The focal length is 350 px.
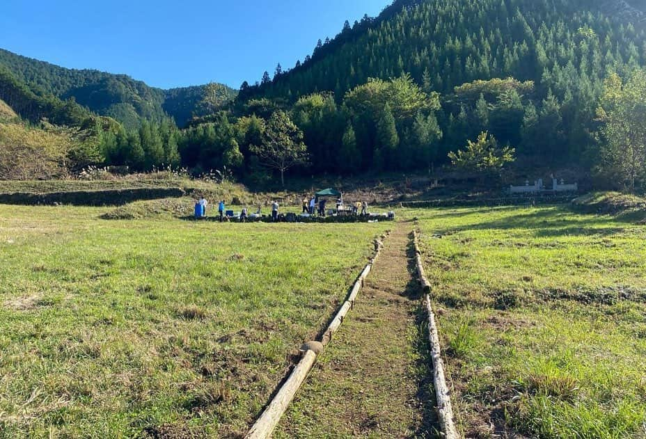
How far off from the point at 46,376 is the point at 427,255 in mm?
9249

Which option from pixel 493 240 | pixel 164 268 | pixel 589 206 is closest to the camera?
pixel 164 268

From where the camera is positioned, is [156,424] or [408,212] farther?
[408,212]

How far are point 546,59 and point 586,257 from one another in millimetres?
80017

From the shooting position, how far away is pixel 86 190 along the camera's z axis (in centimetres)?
2844

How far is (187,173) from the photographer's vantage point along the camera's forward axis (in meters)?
44.2

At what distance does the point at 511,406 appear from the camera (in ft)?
11.1

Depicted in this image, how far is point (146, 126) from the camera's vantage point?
5000cm

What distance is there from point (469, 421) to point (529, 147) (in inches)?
2073

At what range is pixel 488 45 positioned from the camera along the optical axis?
261 feet

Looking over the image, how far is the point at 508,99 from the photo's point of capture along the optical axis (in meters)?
54.4

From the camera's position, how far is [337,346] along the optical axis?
4.83m

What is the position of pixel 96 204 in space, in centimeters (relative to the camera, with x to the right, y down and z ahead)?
(-1808, -122, 2800)

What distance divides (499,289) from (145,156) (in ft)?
163

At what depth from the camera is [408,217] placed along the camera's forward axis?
24125 mm

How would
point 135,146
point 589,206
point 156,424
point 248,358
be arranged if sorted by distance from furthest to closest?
1. point 135,146
2. point 589,206
3. point 248,358
4. point 156,424

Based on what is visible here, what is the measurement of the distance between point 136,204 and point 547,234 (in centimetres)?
2506

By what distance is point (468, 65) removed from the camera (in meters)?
71.9

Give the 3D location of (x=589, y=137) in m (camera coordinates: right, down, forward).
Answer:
(31.13, -9.60, 41.03)

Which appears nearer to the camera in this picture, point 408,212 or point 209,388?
point 209,388

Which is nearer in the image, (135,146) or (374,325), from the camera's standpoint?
(374,325)

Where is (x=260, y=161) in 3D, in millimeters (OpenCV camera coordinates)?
(-8566, -7951, 47719)

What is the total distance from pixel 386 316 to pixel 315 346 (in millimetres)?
1810
